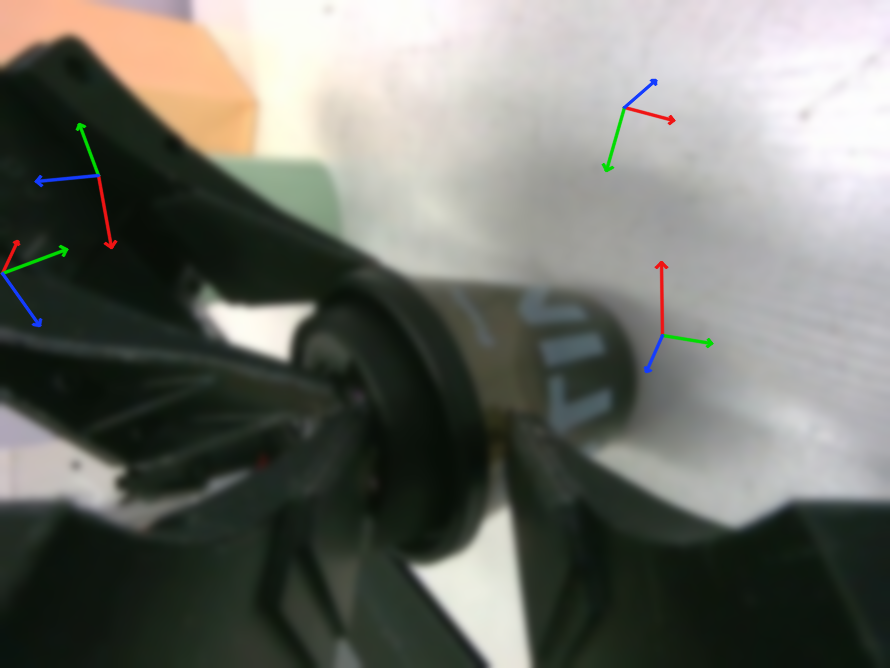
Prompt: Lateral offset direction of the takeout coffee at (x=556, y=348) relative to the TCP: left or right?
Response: right

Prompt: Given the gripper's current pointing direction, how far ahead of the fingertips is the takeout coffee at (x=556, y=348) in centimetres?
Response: roughly 2.0cm

